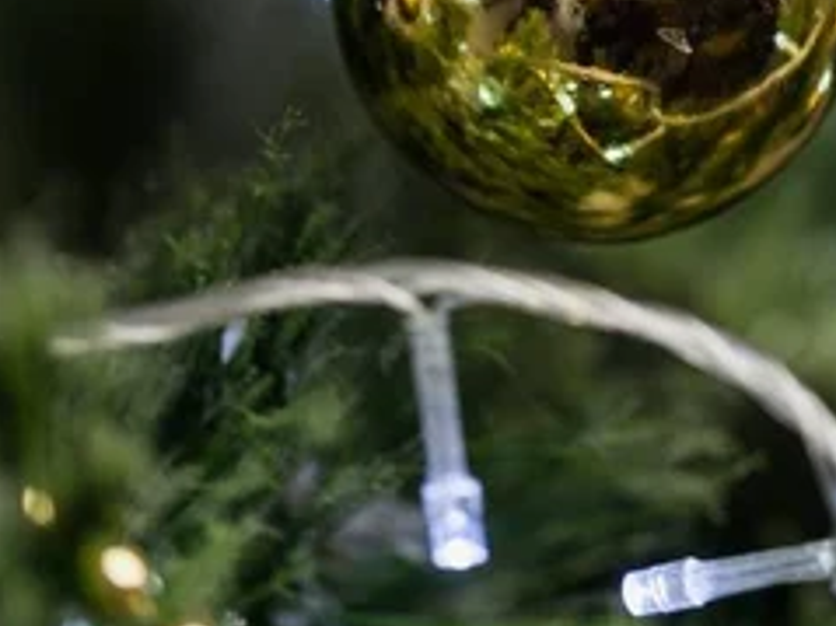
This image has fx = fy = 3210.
What width must the gripper clear to close on the white led bulb located at (x=445, y=452)? (Unit: cm) Tell me briefly. The width across the white led bulb located at (x=445, y=452) works out to 0.5 cm.
The white led bulb located at (x=445, y=452) — how long is it? (Unit: cm) Tell me briefly. A ruler laid along the white led bulb located at (x=445, y=452) would read about 2.9 cm.
